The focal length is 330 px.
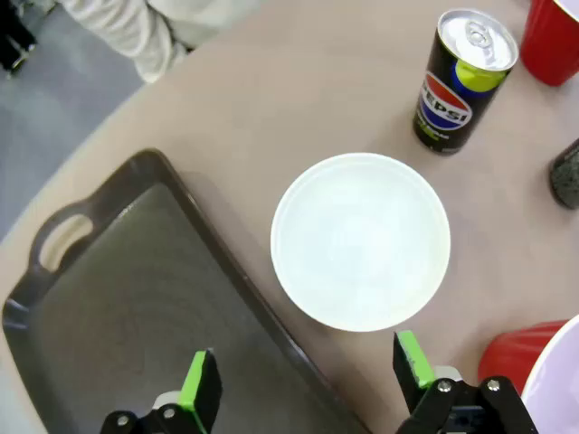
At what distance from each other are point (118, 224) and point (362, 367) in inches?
8.99

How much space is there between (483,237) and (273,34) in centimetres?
26.9

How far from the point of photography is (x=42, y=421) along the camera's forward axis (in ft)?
0.741

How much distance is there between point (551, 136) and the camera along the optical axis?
25.4 centimetres

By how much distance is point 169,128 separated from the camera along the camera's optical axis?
0.896 feet

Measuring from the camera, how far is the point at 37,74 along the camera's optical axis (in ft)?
5.102

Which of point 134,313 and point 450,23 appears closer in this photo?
point 450,23

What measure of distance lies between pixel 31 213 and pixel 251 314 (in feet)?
0.817

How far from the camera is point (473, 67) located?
0.154 m

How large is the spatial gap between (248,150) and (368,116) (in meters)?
0.107

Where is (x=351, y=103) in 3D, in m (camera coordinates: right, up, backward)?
(0.060, 0.105, -0.268)

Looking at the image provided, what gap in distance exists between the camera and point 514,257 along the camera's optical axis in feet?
0.766

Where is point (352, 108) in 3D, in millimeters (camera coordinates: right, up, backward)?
(61, 100, -268)

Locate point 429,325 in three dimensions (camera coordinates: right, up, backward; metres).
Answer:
(0.113, -0.078, -0.227)

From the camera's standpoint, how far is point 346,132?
10.36 inches

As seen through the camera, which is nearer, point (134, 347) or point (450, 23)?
point (450, 23)

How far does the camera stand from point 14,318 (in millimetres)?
250

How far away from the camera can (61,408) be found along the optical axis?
226mm

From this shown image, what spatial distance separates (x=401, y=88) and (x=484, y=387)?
262 mm

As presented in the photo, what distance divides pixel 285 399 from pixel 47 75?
7.378 ft
